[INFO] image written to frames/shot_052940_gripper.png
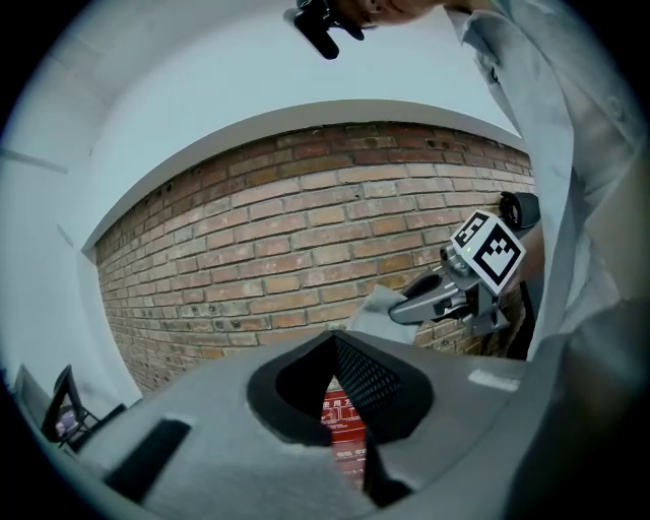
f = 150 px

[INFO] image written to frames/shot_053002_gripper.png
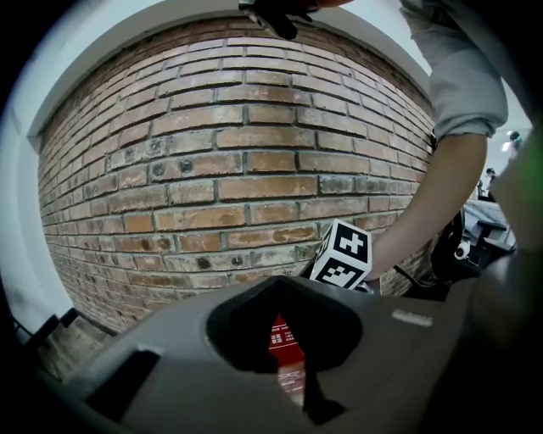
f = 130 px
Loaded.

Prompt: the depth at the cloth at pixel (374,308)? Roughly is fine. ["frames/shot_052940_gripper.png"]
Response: about 22 cm

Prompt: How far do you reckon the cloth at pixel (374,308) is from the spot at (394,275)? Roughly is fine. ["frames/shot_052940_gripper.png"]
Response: about 27 cm

